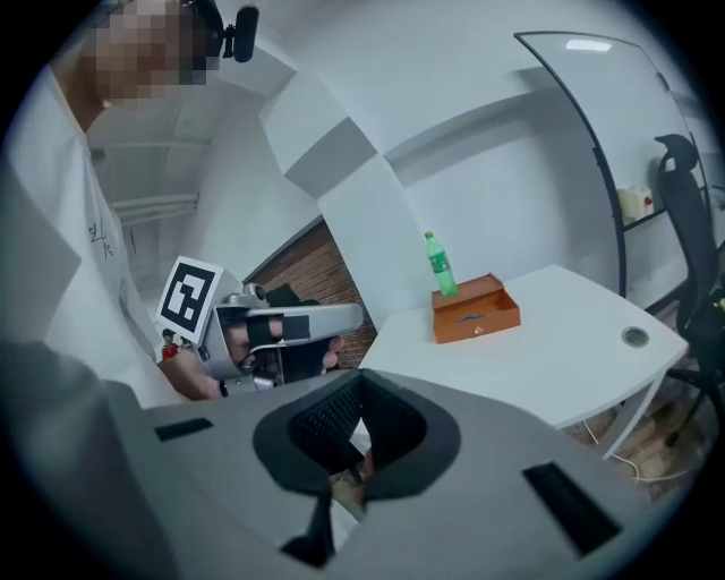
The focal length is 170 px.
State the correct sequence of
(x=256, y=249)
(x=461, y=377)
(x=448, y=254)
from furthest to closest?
(x=256, y=249) → (x=448, y=254) → (x=461, y=377)

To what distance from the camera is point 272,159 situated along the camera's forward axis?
3.093ft

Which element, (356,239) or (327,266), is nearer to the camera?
(356,239)

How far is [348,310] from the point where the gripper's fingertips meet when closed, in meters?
0.058

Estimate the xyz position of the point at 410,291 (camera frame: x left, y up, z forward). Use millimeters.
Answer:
(-233, -19, 788)

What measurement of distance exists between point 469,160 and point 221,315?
1032 mm

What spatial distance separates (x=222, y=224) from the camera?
4.675 feet

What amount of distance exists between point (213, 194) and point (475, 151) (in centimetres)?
231.9

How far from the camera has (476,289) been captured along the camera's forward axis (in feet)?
1.709

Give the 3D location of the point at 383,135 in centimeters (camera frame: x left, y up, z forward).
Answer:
(-10.0, 69.6, 62.3)

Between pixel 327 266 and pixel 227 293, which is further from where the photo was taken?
pixel 327 266

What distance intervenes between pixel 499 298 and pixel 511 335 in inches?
6.38

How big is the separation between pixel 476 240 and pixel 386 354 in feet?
2.275

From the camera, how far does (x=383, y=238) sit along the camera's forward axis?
0.761 meters

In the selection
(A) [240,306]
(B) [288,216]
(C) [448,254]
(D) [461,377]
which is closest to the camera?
(A) [240,306]

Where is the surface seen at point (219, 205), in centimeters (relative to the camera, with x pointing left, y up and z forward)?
(148.3, 85.6, 137.0)

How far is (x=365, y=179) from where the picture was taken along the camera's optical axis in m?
0.700

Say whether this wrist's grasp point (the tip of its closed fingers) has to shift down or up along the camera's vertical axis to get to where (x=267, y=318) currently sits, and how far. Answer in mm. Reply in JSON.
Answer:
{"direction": "up", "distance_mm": 27}

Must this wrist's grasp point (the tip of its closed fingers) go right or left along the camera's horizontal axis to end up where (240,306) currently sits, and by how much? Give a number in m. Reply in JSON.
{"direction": "left", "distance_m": 0.095}

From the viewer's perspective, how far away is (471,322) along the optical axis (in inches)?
15.72

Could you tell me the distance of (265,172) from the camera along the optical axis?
1.001 m

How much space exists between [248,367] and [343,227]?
0.794 metres

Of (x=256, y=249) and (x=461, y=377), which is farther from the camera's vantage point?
(x=256, y=249)

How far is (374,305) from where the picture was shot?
900 mm

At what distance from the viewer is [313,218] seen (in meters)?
0.956

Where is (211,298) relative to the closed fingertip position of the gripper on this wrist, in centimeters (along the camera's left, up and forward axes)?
(11.2, 4.4, 0.2)

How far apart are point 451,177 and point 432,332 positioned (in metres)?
0.734
